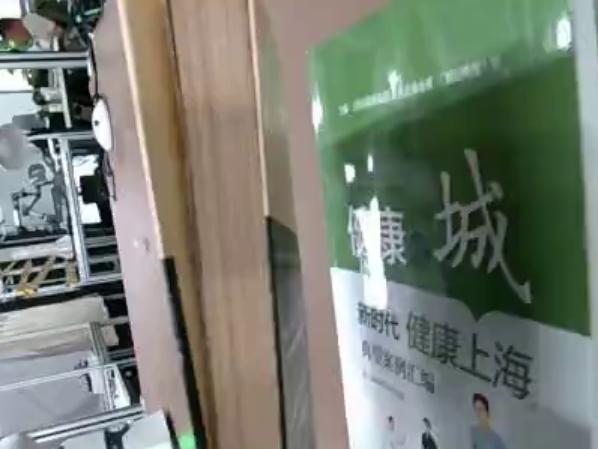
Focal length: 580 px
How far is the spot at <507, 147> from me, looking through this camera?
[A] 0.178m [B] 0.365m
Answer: [A]
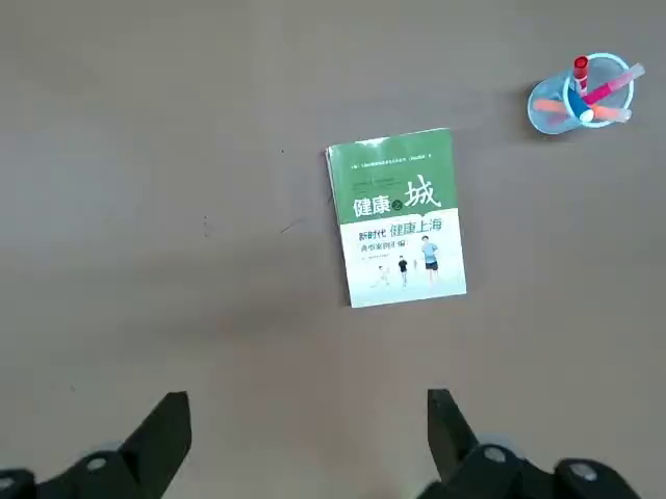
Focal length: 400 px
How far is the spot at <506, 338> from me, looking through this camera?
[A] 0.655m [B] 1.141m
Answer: [A]
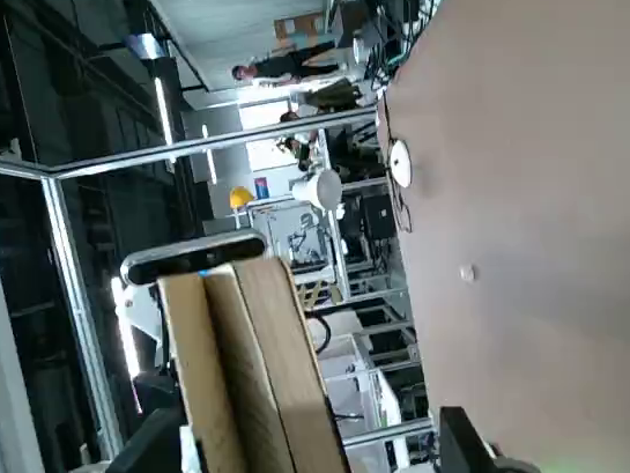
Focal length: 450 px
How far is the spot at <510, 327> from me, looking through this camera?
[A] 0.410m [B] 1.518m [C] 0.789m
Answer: [C]
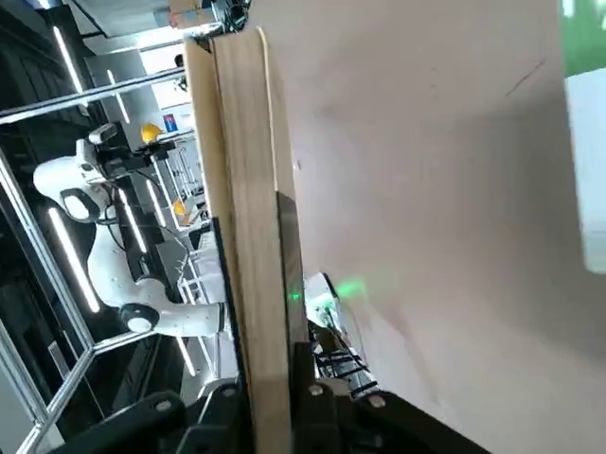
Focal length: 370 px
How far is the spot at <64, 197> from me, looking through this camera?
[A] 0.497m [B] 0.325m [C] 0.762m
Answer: [C]
